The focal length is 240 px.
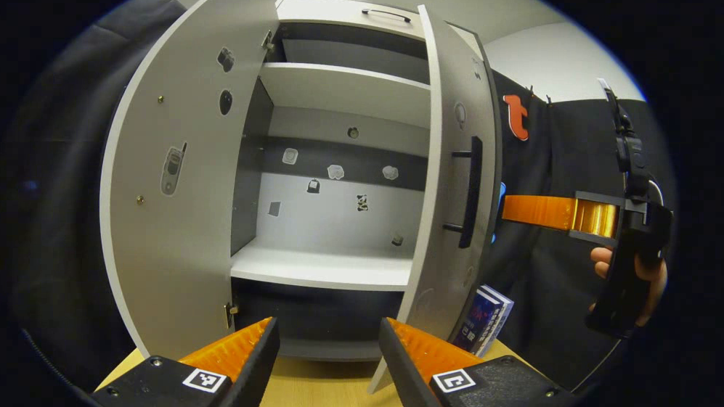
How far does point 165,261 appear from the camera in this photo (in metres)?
0.152

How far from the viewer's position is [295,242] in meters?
0.626

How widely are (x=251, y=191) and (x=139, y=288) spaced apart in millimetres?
426

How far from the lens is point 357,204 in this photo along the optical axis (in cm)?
64.0

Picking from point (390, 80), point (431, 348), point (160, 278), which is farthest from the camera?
point (390, 80)

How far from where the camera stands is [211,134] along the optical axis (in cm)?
22.4

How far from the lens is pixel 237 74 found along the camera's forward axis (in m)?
0.247

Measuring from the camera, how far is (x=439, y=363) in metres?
0.082

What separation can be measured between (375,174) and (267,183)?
29.7 centimetres

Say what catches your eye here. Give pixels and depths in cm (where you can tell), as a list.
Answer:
- wooden bench (317, 405)
- cabinet (332, 174): 61.9 cm

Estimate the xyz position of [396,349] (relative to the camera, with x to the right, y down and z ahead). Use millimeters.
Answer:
(21, 86, 99)

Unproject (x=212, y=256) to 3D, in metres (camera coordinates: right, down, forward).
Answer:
(-0.205, 0.081, 0.265)

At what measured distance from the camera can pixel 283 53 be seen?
49.5 cm

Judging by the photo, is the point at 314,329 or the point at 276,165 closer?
the point at 314,329

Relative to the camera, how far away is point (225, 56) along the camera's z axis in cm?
19.3

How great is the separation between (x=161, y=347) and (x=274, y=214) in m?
0.512

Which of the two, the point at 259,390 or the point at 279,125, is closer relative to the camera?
the point at 259,390

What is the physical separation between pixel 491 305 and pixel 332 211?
482mm
